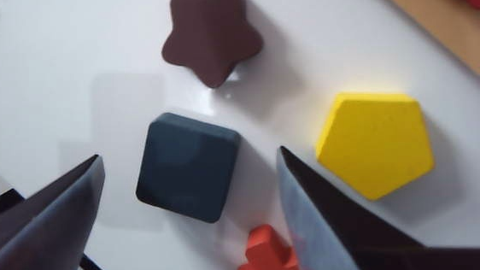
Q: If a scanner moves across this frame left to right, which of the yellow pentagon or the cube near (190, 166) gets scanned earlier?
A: the cube
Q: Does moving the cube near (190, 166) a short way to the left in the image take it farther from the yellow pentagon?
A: yes
